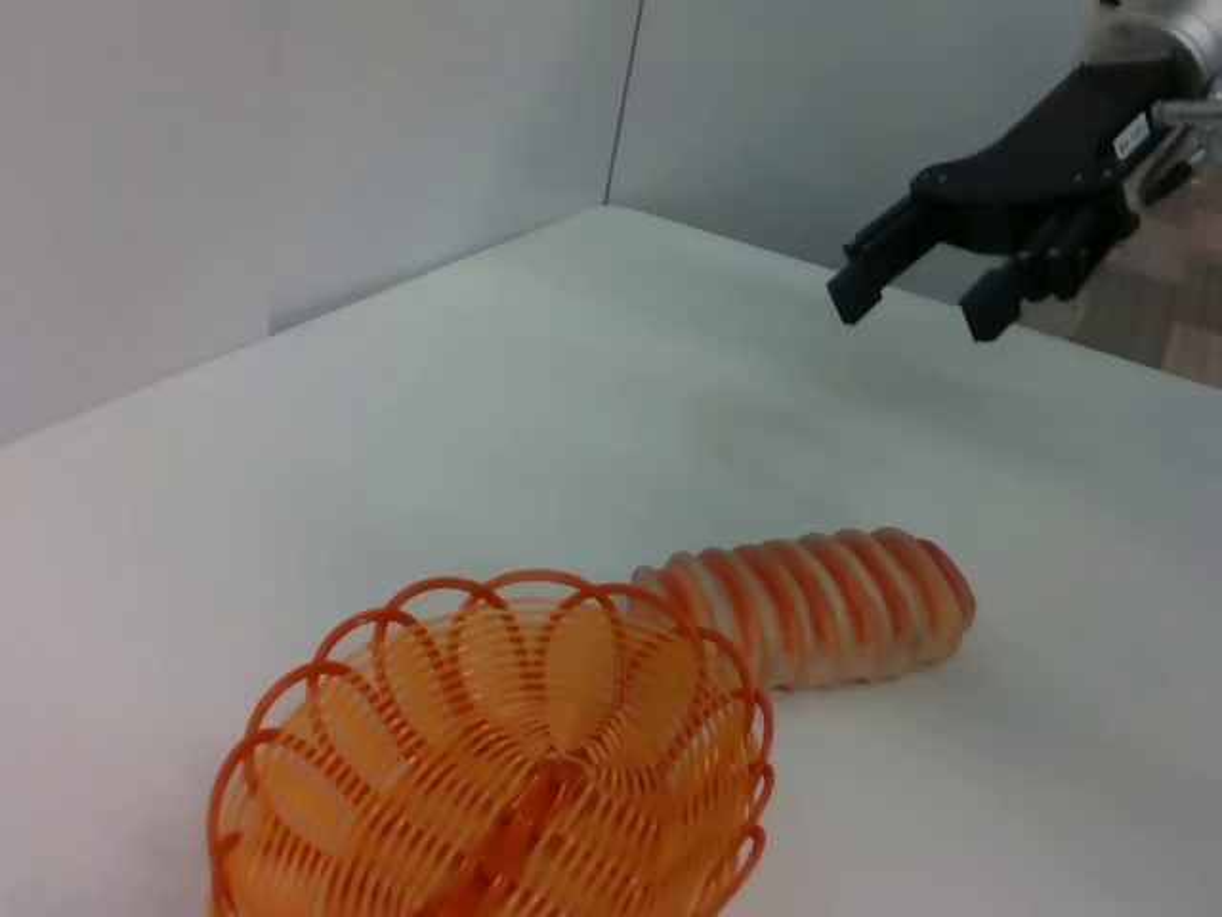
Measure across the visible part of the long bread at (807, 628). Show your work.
Real size: about 5.5 cm
Opposite edges: (797, 539), (815, 689)
Apparent size = sqrt((815 - 797)^2 + (689 - 539)^2) = 151 px
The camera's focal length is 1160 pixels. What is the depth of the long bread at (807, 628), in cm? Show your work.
Distance from the camera = focal length * real size / apparent size = 1160 * 5.5 / 151 = 42.3 cm
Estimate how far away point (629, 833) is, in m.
0.332
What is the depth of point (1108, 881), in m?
0.359
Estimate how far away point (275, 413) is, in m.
0.529
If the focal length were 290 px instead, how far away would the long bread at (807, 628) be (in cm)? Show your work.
Distance from the camera = focal length * real size / apparent size = 290 * 5.5 / 151 = 10.6 cm
